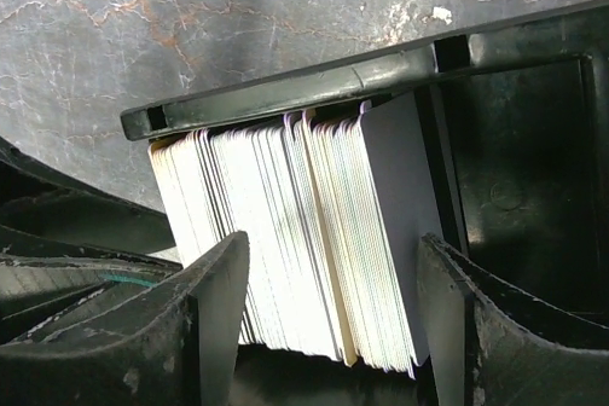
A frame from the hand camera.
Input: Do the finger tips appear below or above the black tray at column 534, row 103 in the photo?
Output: below
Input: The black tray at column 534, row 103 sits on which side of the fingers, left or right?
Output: right
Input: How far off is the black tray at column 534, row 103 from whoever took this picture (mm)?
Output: 166 millimeters
